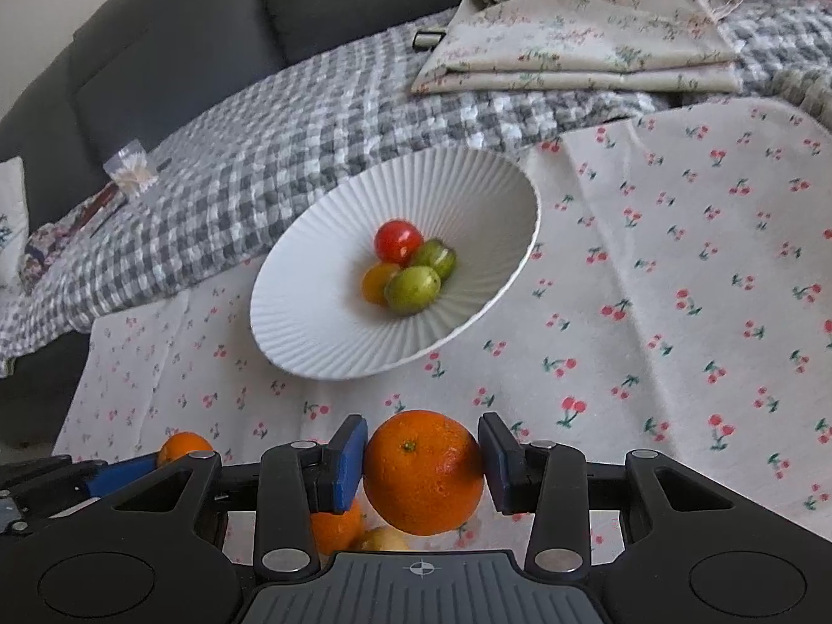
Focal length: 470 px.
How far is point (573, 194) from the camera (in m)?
0.323
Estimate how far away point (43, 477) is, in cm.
16.3
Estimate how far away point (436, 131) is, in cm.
38.2
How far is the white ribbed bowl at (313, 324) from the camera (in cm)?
30.7
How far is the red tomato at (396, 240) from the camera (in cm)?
32.0
